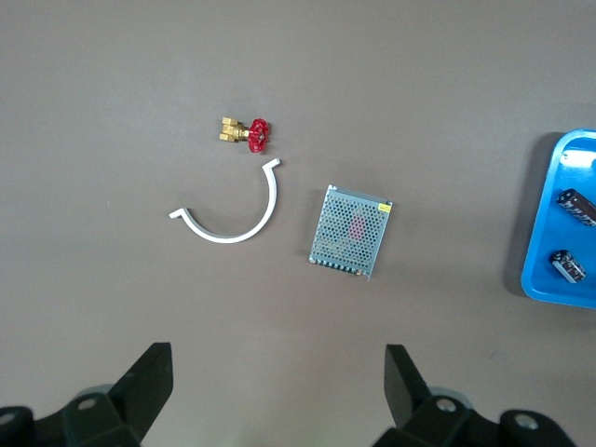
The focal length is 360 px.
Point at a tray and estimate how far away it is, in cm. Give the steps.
Pixel: (557, 230)
Endpoints: (558, 141), (558, 303)
Apparent size = 303 - 141 = 162 px
Real size ~ 24.9 cm
Depth = focal length * real size / apparent size = 360 * 24.9 / 162 = 55.3 cm
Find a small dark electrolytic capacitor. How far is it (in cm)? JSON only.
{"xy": [568, 265], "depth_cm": 55.1}
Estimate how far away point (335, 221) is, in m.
0.554
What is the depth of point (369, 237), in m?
0.553
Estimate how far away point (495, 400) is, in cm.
62.7
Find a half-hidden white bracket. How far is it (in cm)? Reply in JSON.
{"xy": [182, 213], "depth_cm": 58.0}
